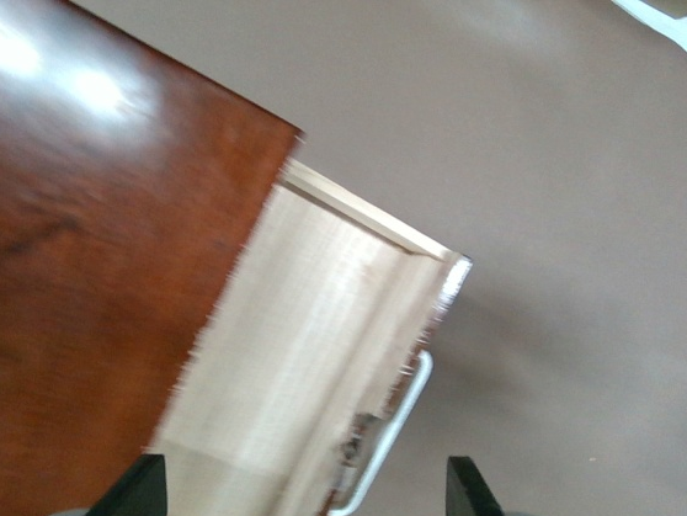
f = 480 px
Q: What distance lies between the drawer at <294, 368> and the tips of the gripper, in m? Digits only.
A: 0.252
